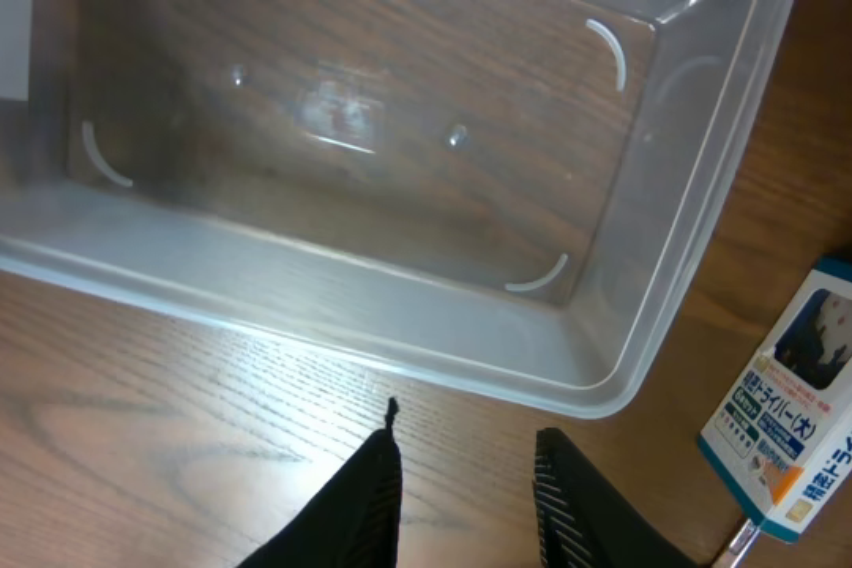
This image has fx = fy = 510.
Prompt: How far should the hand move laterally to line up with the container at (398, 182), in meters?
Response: Left by 0.038m.

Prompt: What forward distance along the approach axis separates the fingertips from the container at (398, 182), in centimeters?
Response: 20.5cm.

